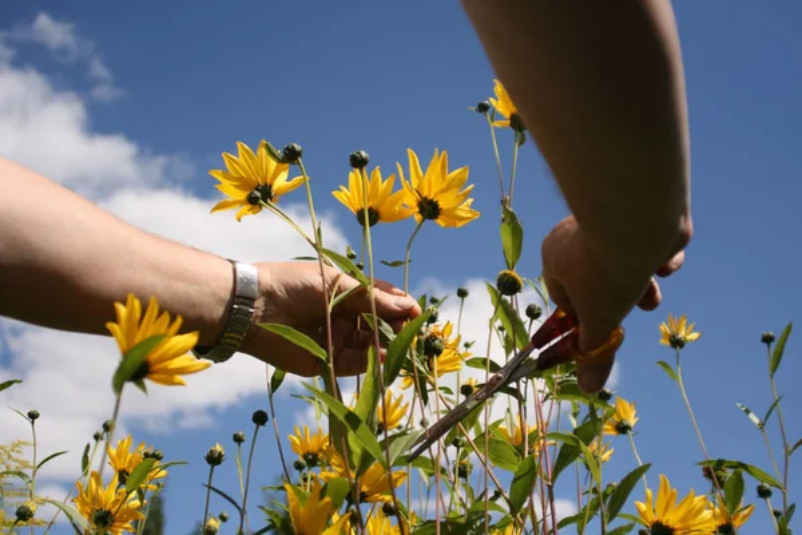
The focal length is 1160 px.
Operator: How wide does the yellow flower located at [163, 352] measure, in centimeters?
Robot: Looks like 5.9 cm.
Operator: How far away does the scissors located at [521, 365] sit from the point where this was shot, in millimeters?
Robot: The scissors located at [521, 365] sits about 889 mm away.
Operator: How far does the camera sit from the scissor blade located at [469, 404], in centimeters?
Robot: The camera is 83.2 cm from the scissor blade located at [469, 404].
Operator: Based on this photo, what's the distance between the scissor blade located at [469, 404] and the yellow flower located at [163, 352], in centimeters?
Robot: Close to 25.2 cm.
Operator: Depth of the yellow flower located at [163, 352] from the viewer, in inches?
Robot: I'd estimate 26.3 in.
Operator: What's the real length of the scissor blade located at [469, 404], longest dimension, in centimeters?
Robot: around 12.0 cm
